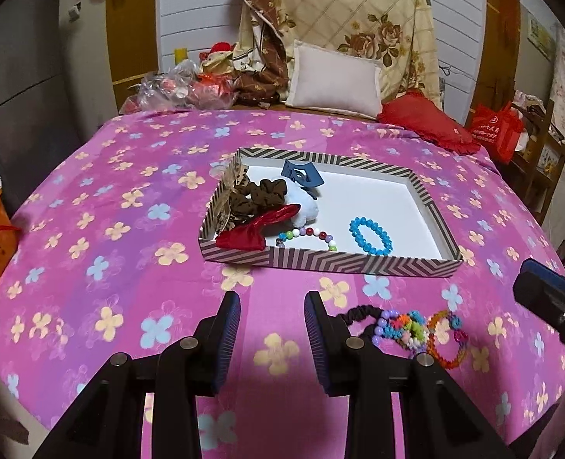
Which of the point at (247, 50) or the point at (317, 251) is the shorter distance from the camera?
the point at (317, 251)

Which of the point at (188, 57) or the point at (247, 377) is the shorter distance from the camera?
the point at (247, 377)

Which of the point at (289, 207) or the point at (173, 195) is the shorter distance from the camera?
the point at (289, 207)

